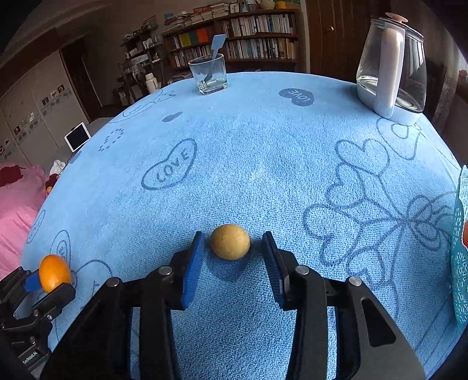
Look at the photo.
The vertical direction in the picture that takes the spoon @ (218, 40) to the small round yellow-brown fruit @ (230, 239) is down.
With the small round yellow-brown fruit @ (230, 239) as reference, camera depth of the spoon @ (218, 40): farther.
